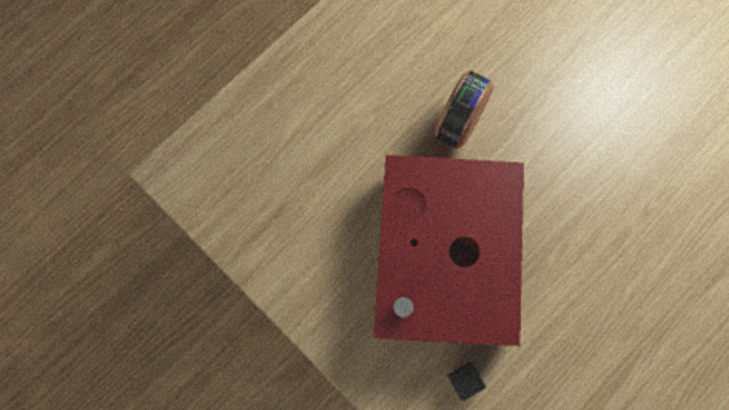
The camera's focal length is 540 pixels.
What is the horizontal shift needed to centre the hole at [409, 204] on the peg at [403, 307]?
11.0 centimeters
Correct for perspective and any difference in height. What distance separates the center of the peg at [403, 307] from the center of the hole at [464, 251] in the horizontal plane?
8.7 centimeters
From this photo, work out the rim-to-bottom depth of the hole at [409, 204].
0.5 centimeters
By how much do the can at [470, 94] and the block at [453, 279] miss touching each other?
2.4 centimeters
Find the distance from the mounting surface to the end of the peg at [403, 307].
1.6 centimeters
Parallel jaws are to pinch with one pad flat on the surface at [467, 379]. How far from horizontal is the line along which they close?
89 degrees
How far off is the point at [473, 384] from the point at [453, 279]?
11.9 centimeters
